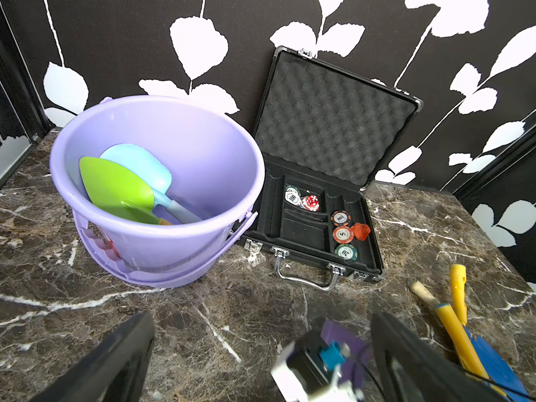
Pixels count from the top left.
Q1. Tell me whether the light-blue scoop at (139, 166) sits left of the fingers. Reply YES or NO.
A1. YES

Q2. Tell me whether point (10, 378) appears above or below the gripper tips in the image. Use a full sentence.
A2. In the image, point (10, 378) is below the gripper tips.

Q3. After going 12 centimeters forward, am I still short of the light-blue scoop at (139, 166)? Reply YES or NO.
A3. YES

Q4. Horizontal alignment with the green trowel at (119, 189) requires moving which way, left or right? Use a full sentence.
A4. Aligning the TCP with the green trowel at (119, 189) requires a shift to the left.

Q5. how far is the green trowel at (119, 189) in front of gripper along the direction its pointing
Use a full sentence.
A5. Projected onto the approach axis, the distance from the fingertips to the green trowel at (119, 189) comes to 19 centimeters.

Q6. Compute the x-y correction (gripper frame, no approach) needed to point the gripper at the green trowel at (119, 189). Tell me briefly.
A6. Move 17 centimeters left and 3 centimeters down.

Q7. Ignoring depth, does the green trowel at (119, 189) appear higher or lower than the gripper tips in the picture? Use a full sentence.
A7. The green trowel at (119, 189) is higher in the picture.

